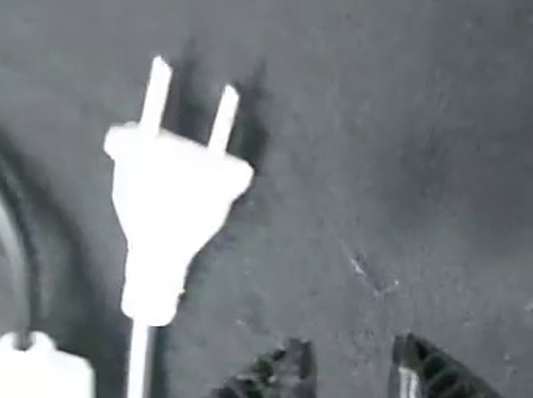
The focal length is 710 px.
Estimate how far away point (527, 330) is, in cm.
15.0
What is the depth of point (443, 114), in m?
0.13
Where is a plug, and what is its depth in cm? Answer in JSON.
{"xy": [177, 186], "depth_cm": 13.2}
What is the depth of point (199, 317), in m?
0.15
